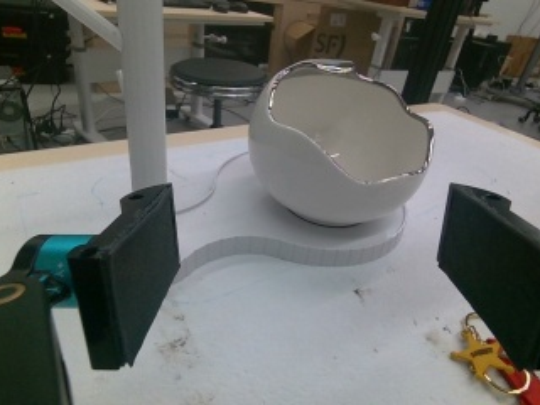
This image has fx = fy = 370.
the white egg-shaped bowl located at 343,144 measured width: 12.2 centimeters
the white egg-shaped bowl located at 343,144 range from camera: 32.6 centimeters
